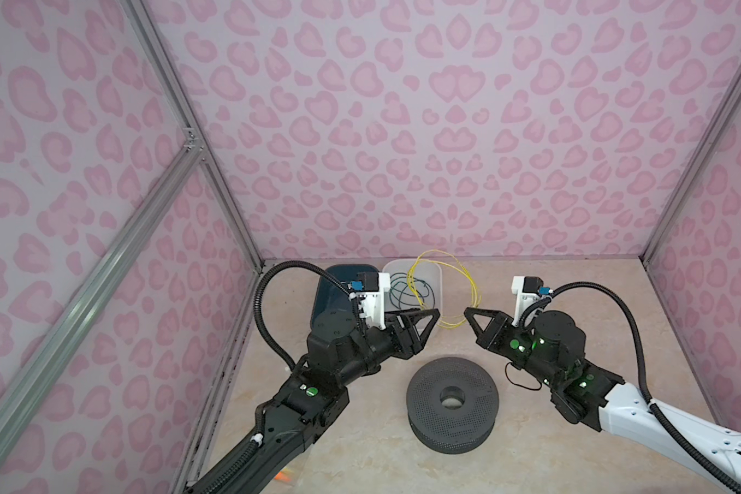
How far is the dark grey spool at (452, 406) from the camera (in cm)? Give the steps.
True size: about 20.1 cm
Edges: (405, 406), (499, 406)
Apparent size = 499 - 405 = 94 px
Focal length: about 410 px
Distance from the camera = focal length * true size / apparent size = 410 * 20.1 / 94 = 87.7 cm
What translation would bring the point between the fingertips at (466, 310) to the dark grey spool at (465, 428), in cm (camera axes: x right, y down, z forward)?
0.4, 24.5, 7.7
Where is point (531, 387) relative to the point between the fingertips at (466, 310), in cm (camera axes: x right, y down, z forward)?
10.3, 12.7, -7.0
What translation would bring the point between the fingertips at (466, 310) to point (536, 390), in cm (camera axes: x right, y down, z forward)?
11.1, 13.2, -7.2
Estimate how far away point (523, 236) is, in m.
1.208
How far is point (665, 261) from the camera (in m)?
1.200
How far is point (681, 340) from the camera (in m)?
1.100
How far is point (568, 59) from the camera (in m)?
0.853
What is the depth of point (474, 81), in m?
0.889
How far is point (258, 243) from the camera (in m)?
1.216
